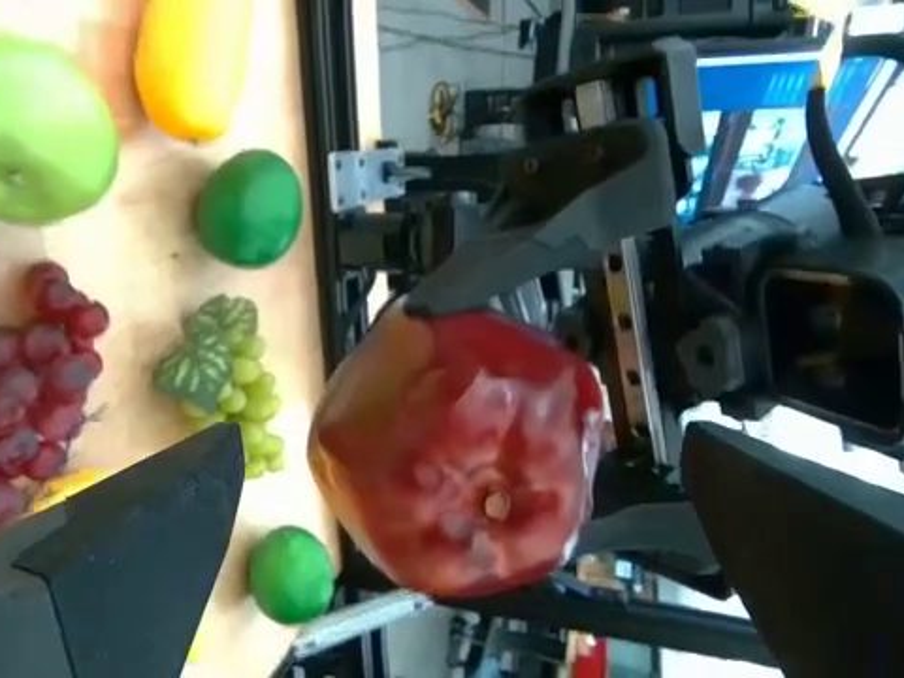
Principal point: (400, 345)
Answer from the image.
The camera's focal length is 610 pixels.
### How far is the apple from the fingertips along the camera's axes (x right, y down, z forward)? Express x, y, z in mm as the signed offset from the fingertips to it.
(-151, -102, 106)

